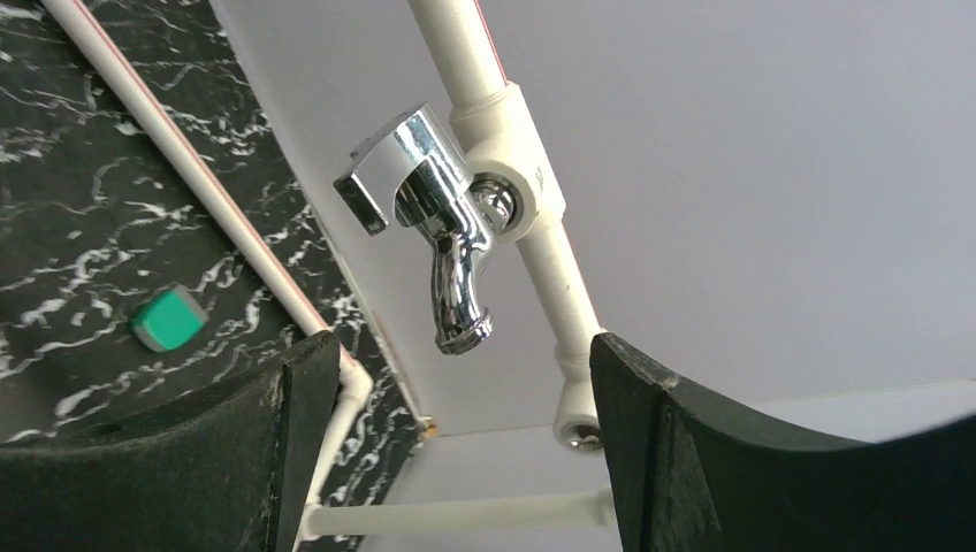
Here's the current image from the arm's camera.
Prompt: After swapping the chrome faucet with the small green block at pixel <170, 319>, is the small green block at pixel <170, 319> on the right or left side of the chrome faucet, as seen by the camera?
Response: right

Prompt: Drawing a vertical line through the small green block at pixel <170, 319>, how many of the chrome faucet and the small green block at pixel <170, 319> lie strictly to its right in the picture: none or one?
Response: one

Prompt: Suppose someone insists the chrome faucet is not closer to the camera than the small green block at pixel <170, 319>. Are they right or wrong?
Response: wrong

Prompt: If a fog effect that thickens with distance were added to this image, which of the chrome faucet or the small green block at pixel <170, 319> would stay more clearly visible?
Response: the chrome faucet

